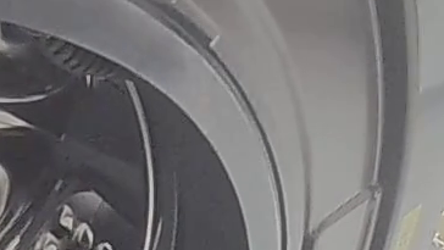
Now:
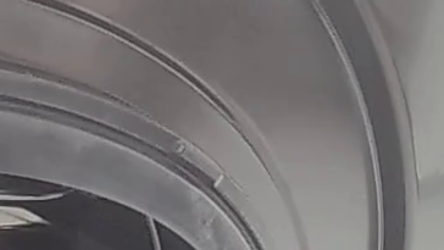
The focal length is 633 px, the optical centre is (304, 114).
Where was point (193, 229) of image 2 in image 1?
[185, 91]
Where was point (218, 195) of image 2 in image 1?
[213, 56]
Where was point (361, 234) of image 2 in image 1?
[361, 117]
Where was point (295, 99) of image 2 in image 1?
out of view
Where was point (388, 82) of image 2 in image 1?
out of view
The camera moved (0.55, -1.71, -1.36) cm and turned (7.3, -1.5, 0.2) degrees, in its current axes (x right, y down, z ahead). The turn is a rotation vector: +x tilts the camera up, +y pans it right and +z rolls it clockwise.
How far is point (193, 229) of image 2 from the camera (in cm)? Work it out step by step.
Same point in image 1: (185, 91)
Lens distortion: small
Without the rotation = (185, 91) rotated by (-7.3, 1.5, -0.2) degrees = (202, 172)
Shift in y = 172 - 229 = -57 px
Pixels from centre = 172 - 114 = 58 px
Depth = (focal length * move down - pixels from centre * move ahead) / shift = (633 * (-1.71) - 58 * (-1.36)) / (-57) = (-1082.43 - (-78.88)) / (-57) = -1003.55 / (-57) = 17.6 cm
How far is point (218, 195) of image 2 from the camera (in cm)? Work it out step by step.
Same point in image 1: (213, 56)
Lens distortion: small
Without the rotation = (213, 56) rotated by (-7.3, 1.5, -0.2) degrees = (230, 137)
Shift in y = 137 - 195 = -58 px
Pixels from centre = 137 - 114 = 23 px
Depth = (focal length * move down - pixels from centre * move ahead) / shift = (633 * (-1.71) - 23 * (-1.36)) / (-58) = (-1082.43 - (-31.28)) / (-58) = -1051.15 / (-58) = 18.1 cm
